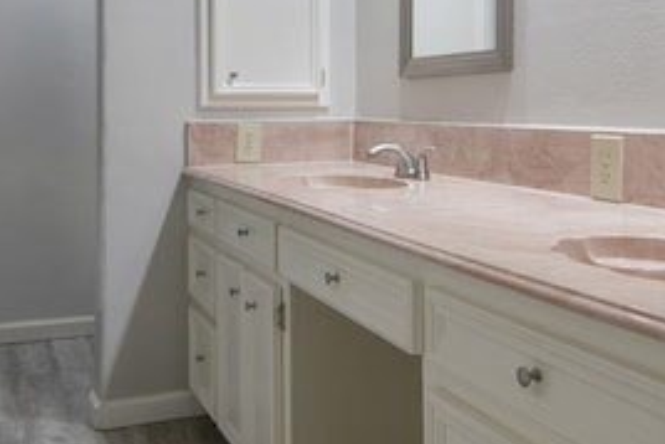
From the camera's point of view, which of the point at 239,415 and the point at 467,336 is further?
the point at 239,415

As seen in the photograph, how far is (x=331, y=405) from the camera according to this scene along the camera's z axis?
1782 millimetres

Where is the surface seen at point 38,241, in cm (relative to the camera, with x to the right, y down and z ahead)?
(-130, 8, 323)

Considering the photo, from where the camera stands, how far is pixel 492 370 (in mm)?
1049

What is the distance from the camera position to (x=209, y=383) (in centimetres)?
232

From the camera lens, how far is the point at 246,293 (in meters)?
1.96

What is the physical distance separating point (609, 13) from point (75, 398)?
2131 millimetres

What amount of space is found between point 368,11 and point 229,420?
1397 mm

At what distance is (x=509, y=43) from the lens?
187cm

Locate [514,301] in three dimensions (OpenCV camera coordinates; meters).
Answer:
(0.23, 0.09, 0.98)

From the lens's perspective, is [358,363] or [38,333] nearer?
[358,363]

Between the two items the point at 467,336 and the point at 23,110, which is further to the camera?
the point at 23,110

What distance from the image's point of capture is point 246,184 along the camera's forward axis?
1958mm

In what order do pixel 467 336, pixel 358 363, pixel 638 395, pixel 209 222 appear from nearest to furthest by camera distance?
pixel 638 395 < pixel 467 336 < pixel 358 363 < pixel 209 222

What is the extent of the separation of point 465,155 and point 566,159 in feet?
1.24

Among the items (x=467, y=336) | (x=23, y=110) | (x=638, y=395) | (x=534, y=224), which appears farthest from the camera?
(x=23, y=110)

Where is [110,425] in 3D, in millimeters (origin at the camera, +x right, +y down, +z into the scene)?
(-719, 640, 2450)

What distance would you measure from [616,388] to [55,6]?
2.93 m

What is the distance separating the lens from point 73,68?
3176 mm

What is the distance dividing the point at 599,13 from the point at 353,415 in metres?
1.05

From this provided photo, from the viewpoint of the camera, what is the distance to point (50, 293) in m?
3.28

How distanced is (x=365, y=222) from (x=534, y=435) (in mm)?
486

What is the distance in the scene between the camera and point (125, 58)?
7.57 feet
